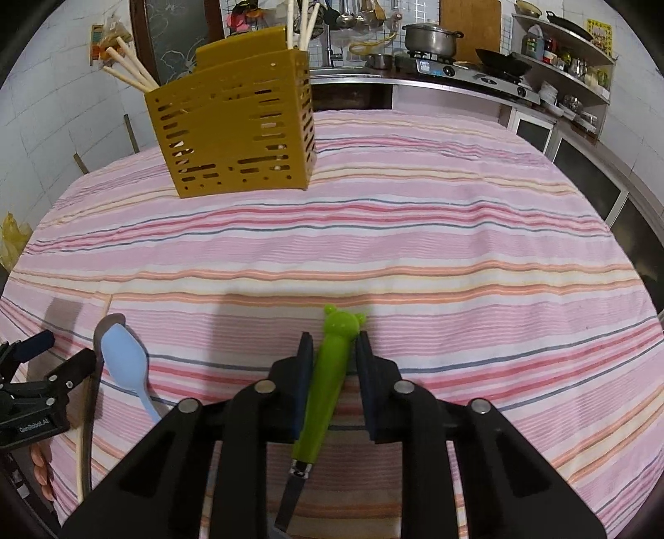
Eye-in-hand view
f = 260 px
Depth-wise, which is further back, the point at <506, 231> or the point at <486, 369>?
point at <506, 231>

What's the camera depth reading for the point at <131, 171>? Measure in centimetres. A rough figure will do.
32

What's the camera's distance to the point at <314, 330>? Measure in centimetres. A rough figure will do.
14

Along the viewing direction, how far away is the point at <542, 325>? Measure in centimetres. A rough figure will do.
12

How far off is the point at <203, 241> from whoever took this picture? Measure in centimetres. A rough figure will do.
19

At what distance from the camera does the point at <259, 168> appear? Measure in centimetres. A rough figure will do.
22

